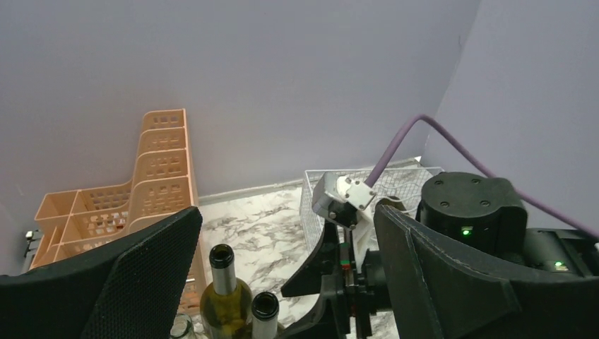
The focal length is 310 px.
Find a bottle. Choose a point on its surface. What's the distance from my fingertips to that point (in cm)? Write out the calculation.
Where the fingertips would meet: at (287, 212), depth ≈ 14.9 cm
Bottle: at (225, 301), depth ≈ 39.1 cm
Forward = object depth − fingertip depth = 39.1 − 14.9 = 24.2 cm
Right of the fingertips ≈ -9.1 cm
Down from the fingertips ≈ 14.6 cm
Distance = √(forward² + right² + down²) = √(24.2² + (-9.1)² + 14.6²) = 29.7 cm
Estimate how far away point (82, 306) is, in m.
0.069
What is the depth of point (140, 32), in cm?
56.7
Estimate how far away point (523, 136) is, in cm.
78.6
